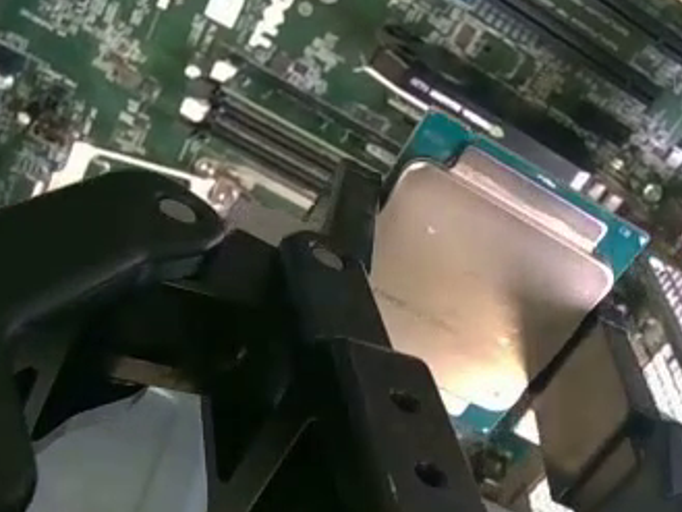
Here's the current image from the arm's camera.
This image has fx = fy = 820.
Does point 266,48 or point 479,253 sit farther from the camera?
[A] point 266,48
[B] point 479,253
[A]
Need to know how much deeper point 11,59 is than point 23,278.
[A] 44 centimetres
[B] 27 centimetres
[B]
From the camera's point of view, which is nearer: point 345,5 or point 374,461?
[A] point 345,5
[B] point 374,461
[B]
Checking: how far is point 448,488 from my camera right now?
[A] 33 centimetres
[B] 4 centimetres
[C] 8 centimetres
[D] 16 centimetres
[C]
